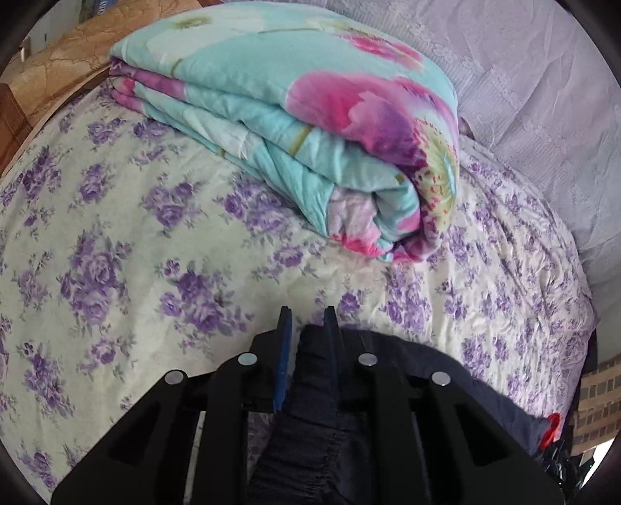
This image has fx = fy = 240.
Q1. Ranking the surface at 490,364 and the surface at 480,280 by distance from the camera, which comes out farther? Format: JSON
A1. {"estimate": "surface at 480,280"}

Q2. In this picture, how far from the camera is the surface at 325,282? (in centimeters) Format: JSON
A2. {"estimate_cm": 18.1}

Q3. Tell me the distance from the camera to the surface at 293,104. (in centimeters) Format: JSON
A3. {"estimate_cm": 14.3}

